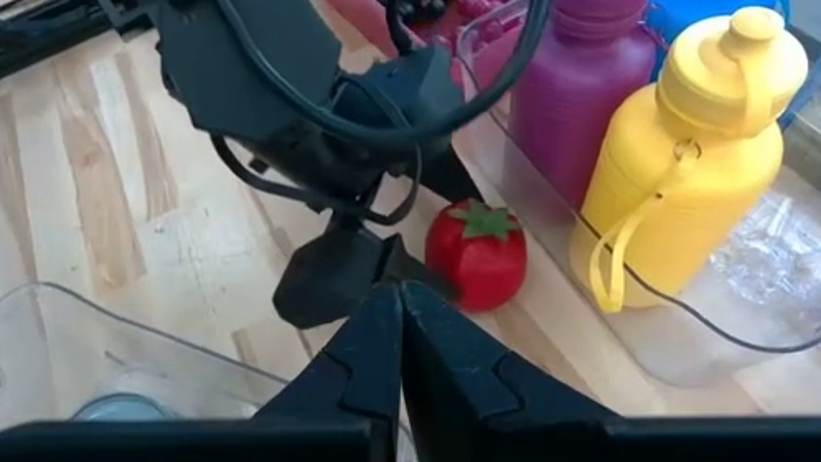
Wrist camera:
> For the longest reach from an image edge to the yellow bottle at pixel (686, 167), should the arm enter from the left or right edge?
left
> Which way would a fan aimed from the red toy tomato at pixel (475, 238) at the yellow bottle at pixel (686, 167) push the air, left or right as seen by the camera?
right
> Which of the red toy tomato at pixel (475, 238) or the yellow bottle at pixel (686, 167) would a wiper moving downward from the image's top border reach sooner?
the yellow bottle
